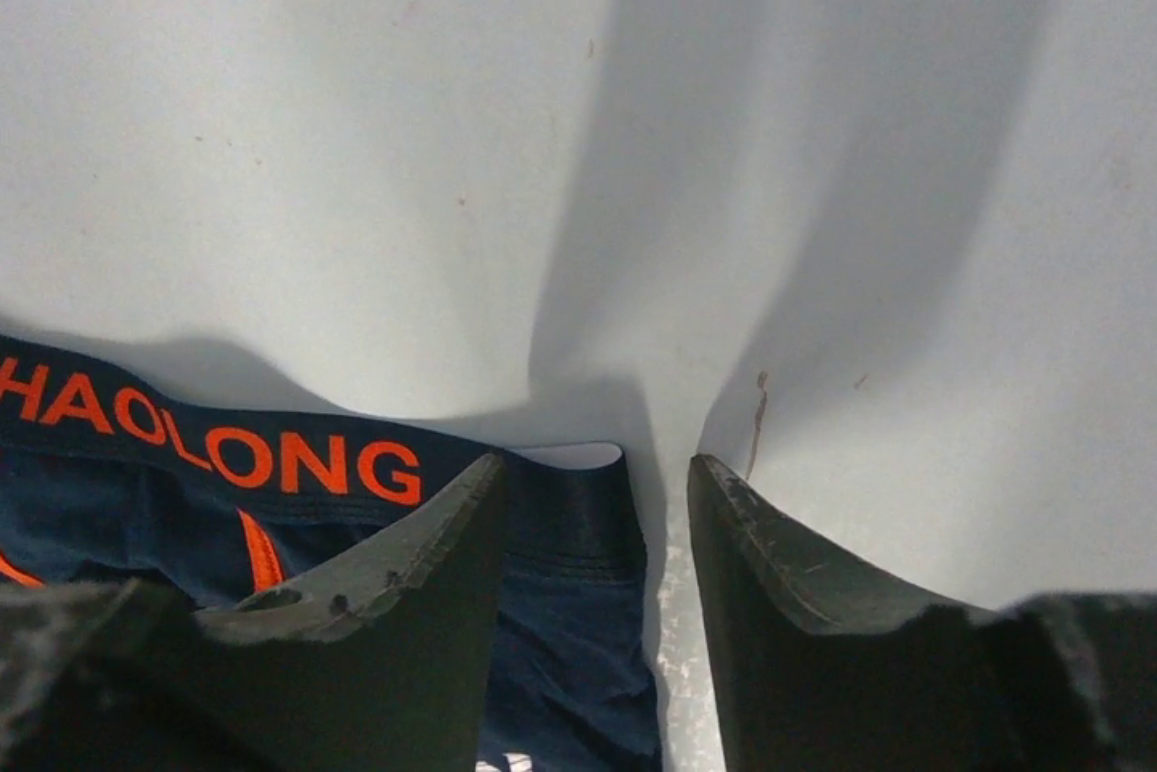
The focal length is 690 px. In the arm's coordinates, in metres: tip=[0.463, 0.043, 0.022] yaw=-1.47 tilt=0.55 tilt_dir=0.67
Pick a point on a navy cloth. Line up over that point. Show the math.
Navy cloth: pixel (124, 473)
Where the gripper would land: (605, 456)
Offset right in the image ~ -0.146 m
Offset up in the image ~ -0.027 m
Image right, in the arm's axes = (cos(yaw), sin(yaw)) = (cos(-1.47), sin(-1.47)) = (0.101, -0.995)
Image up, in the arm's axes = (-sin(yaw), cos(yaw)) = (0.995, 0.101)
Move = offset right * image right + offset up * image up = -0.146 * (0.101, -0.995) + (-0.027) * (0.995, 0.101) = (-0.042, 0.143) m
Target = tip + move = (0.463, 0.043) + (-0.042, 0.143) = (0.421, 0.186) m
Distance to move = sqrt((-0.042)**2 + 0.143**2) = 0.149 m
Already lined up (within 0.02 m)? 0.149 >= 0.02, so no
